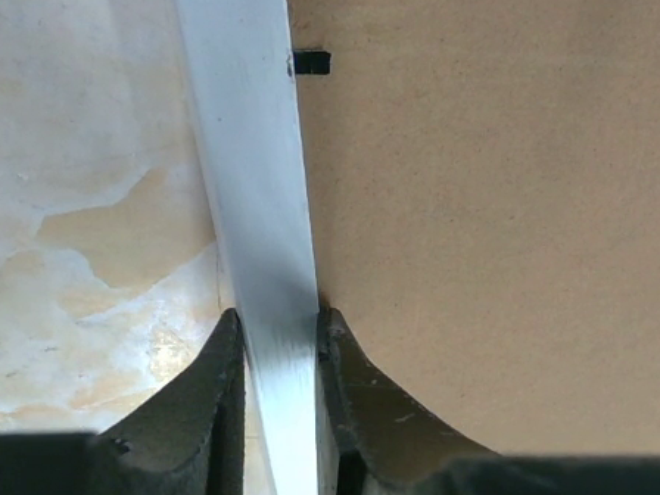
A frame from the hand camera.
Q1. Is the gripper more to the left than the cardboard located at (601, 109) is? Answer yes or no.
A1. Yes.

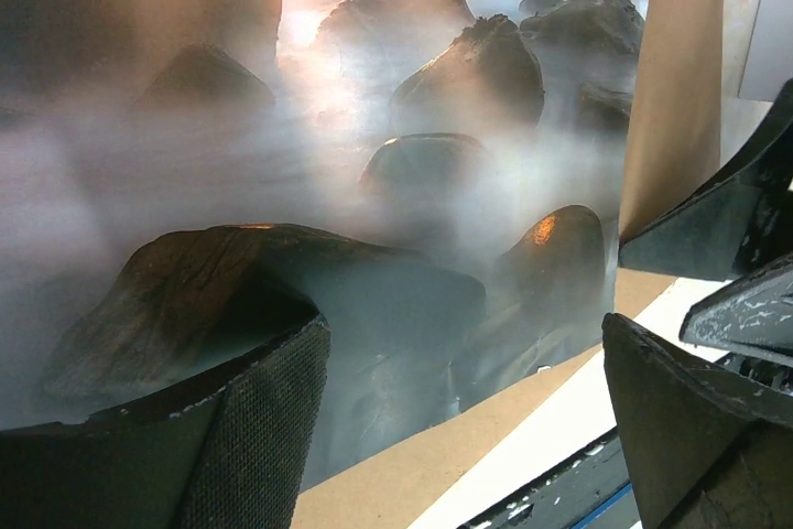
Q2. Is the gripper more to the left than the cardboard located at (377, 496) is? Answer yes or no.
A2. No.

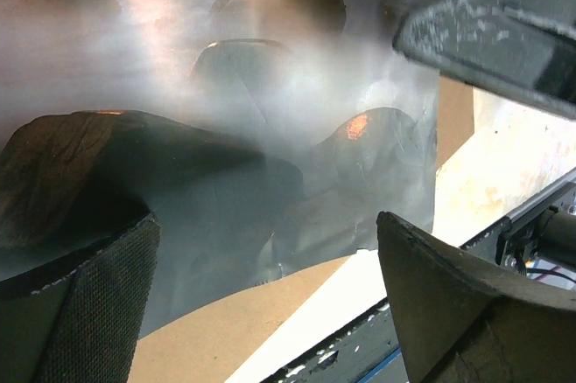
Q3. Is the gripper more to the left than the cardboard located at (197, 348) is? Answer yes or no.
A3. No.

